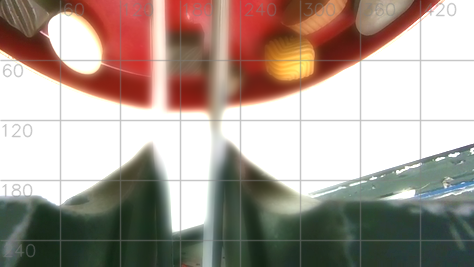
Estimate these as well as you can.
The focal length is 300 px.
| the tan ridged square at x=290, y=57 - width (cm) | 2.9 |
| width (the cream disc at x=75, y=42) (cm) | 3.8 |
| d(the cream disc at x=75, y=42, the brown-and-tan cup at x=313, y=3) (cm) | 13.7 |
